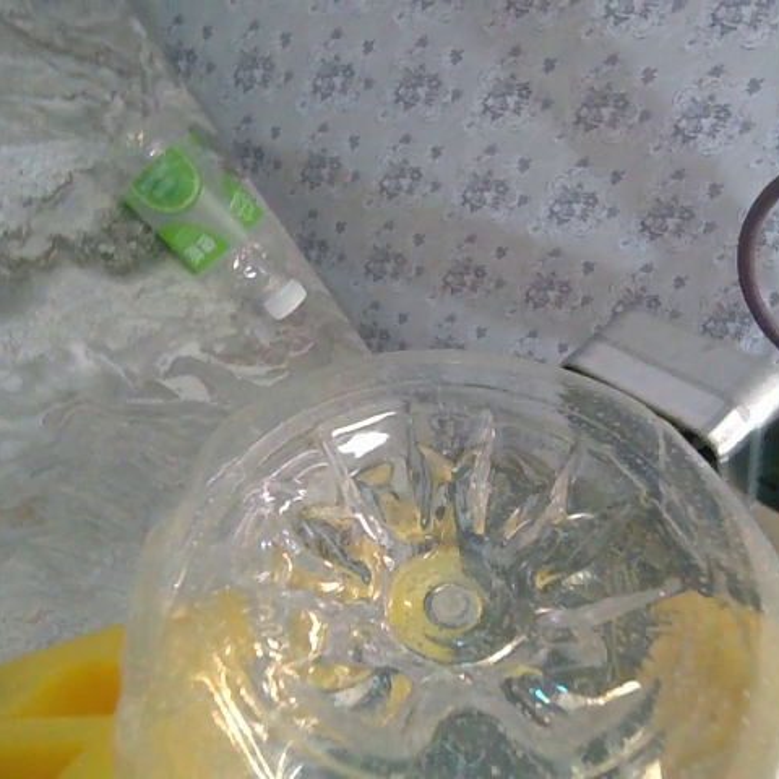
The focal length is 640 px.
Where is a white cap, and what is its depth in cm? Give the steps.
Location: (292, 292)
Edges: (271, 314), (302, 286)
Size in pixels = √((302 − 271)² + (314 − 286)²) = 42 px
Actual size ≈ 3.2 cm
Depth = focal length × actual size ÷ size in pixels = 640 × 3.2 ÷ 42 = 48.8 cm
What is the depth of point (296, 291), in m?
0.488
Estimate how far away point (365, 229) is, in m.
0.665
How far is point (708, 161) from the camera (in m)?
0.560
